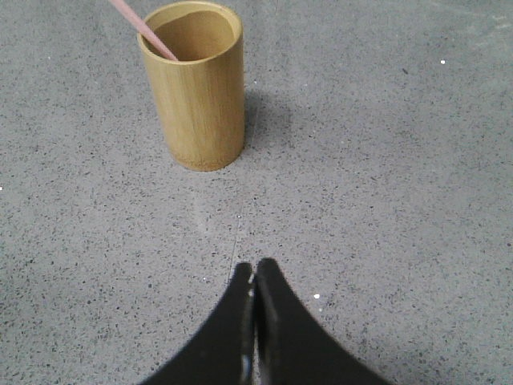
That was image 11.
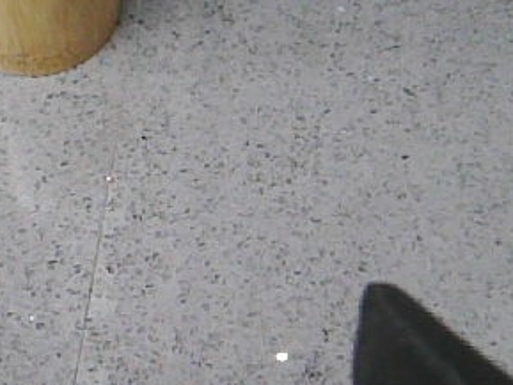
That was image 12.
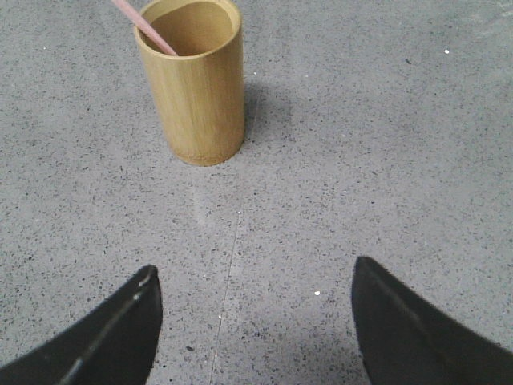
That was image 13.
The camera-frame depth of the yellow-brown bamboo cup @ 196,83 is 12 inches.
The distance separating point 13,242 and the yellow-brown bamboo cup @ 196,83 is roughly 8 inches.
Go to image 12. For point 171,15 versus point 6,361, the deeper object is point 171,15.
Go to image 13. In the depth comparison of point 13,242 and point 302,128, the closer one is point 13,242.
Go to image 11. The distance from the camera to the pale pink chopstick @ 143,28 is 12 inches.
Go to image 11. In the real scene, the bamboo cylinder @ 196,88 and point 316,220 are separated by 6 inches, point to point.
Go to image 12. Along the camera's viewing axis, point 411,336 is 4 inches out.
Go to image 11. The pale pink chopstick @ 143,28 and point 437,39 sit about 15 inches from each other.
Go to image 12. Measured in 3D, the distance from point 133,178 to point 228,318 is 3 inches.
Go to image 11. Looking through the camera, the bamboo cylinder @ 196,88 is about 12 inches away.
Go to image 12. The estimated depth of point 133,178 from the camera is 14 inches.
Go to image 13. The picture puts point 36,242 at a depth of 13 inches.
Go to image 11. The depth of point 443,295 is 12 inches.
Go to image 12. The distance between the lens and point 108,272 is 13 inches.
